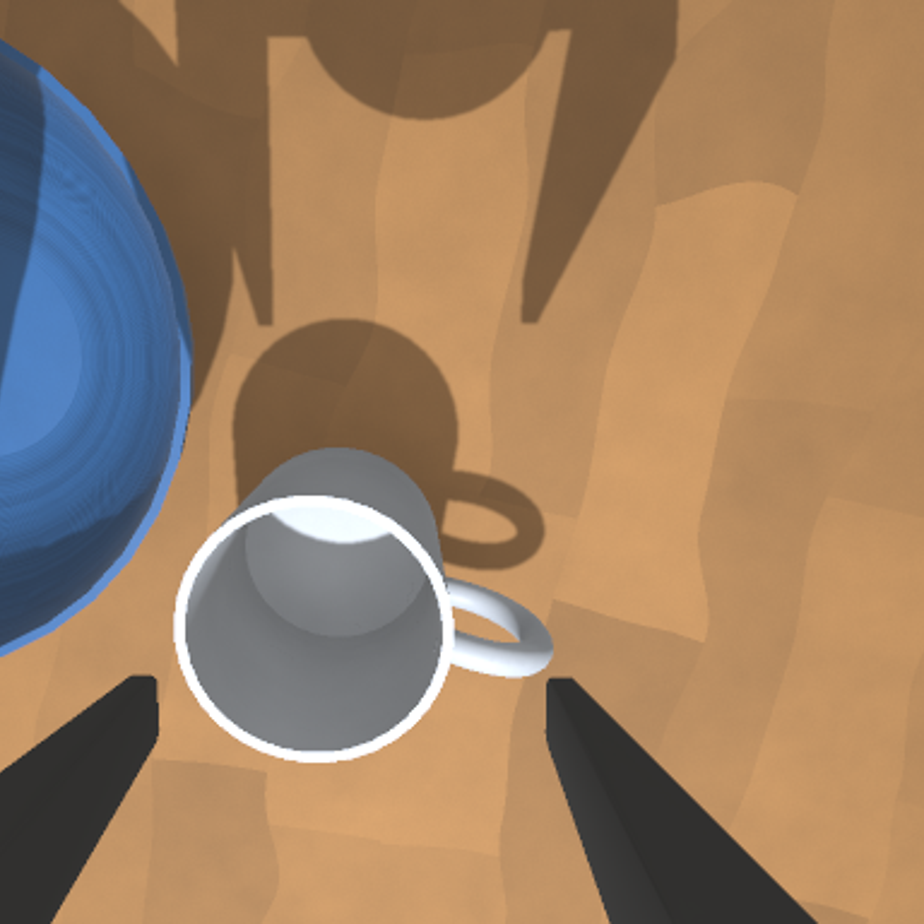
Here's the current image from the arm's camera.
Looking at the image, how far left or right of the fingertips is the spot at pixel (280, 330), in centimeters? Left by 4 cm
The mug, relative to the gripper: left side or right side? Left
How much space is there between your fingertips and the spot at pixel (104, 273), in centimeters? Roughly 19 cm
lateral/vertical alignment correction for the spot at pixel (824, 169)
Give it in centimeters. Right by 16 cm, then up by 13 cm
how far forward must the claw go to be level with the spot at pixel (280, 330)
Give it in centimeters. Roughly 15 cm
